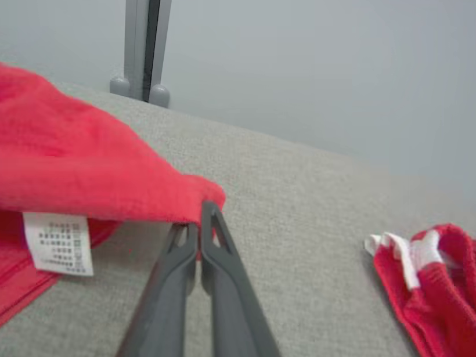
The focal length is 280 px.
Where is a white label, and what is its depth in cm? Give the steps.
Pixel: (58, 243)
Endpoints: (26, 242), (90, 246)
Size in pixels = sqrt((90 - 26)^2 + (246 - 242)^2) = 64 px
Real size ≈ 2.7 cm
Depth = focal length * real size / size in pixels = 280 * 2.7 / 64 = 11.8 cm
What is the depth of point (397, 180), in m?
0.272
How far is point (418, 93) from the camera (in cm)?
48.0
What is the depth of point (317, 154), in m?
0.270
